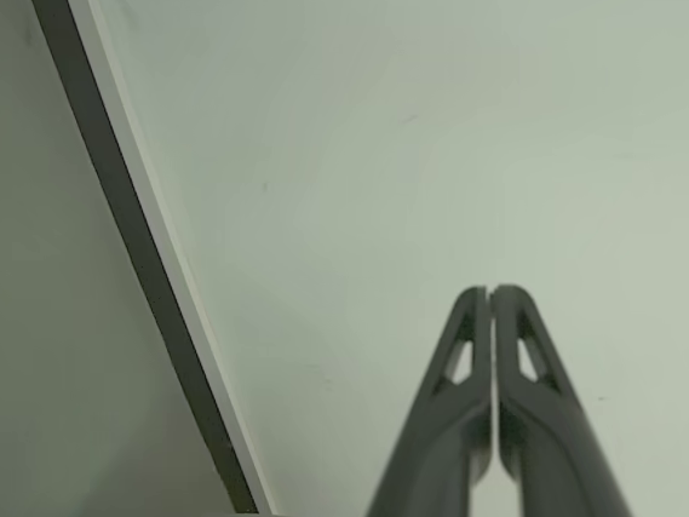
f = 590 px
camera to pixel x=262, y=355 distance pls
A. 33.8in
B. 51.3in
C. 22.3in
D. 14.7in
A.
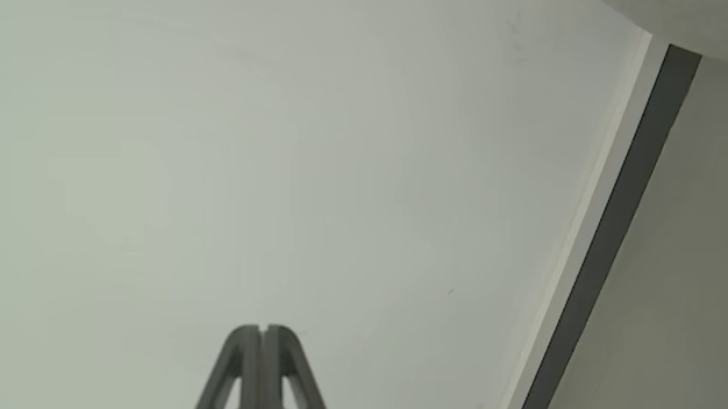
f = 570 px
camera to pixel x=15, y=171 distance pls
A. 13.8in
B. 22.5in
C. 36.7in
B.
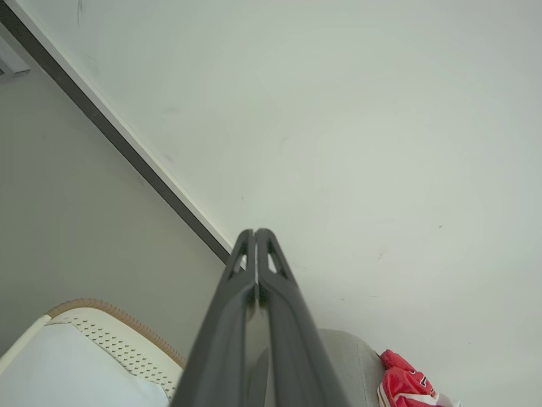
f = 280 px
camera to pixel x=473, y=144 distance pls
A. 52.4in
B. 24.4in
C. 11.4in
B.
